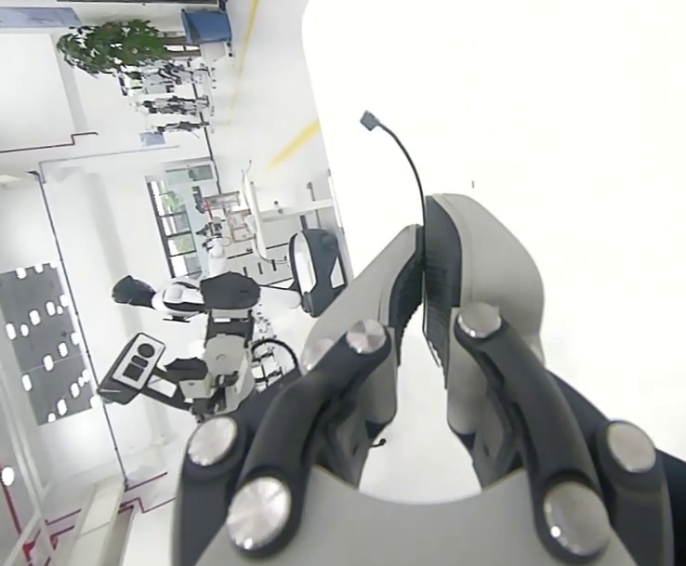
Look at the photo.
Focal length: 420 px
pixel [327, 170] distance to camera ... 309.1 cm
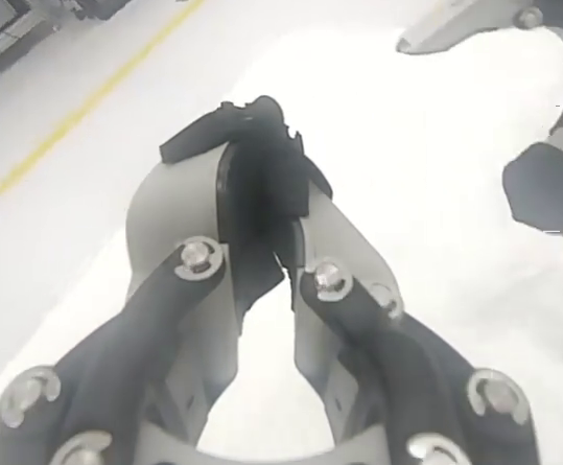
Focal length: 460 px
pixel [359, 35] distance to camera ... 62.3 cm
